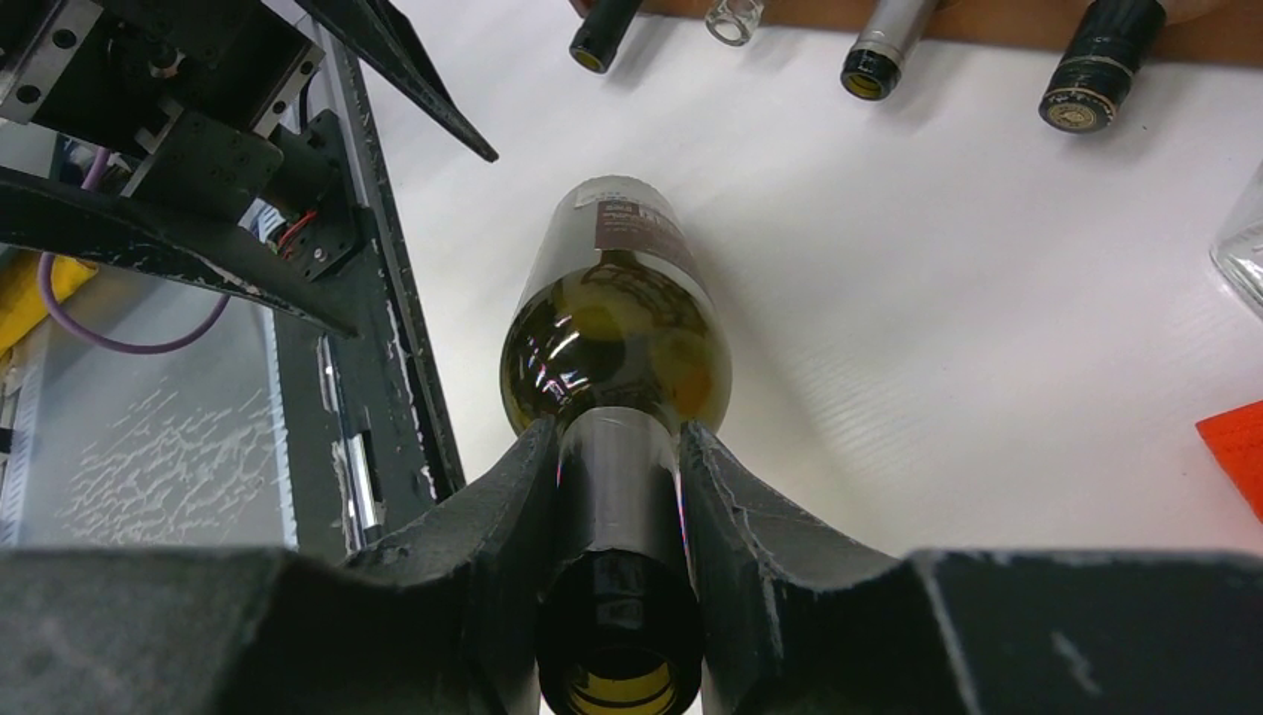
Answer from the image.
Before I do anything, I need to know how wide the black cap near (870,70) is.
about 2.7 cm
Do you think the black cap near (870,70) or the wine bottle near (1089,110) is closer to the camera?
the wine bottle
